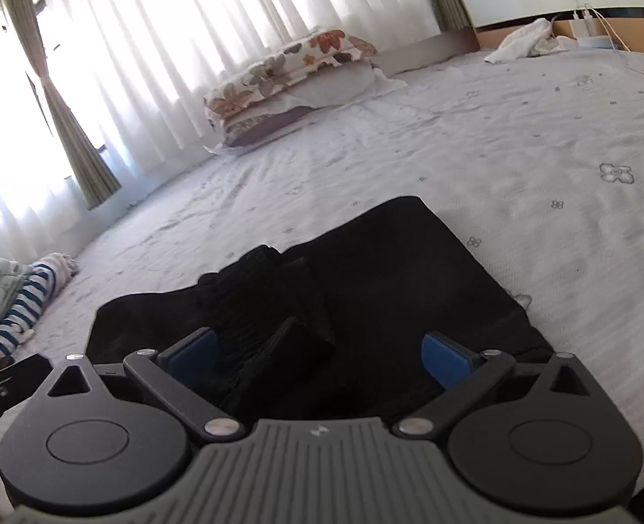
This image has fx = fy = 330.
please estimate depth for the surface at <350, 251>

About 10.2 inches.

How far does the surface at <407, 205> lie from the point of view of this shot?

Roughly 10.9 inches.

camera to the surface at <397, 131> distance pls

Maybe 23.3 inches.

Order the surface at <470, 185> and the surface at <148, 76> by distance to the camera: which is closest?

the surface at <470, 185>

